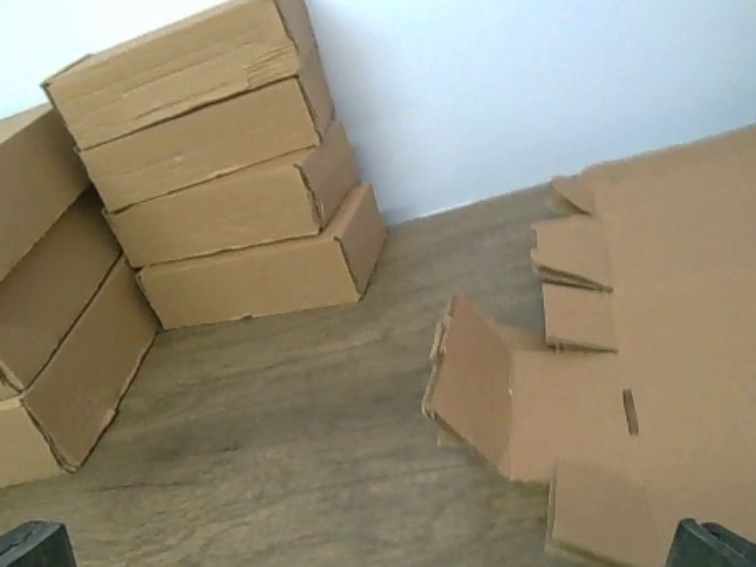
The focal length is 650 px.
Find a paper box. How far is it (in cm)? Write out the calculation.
Location: (241, 47)
Edges: (63, 114), (308, 20)
Span in the image = sqrt((308 - 63)^2 + (114 - 20)^2) = 262 px
Physical span ≈ 19.1 cm
Distance from the camera = focal length * physical span / span in the image = 650 * 19.1 / 262 = 47.4 cm
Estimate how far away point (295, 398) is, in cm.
40.8
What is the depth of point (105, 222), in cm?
52.7
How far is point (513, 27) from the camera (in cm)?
50.7
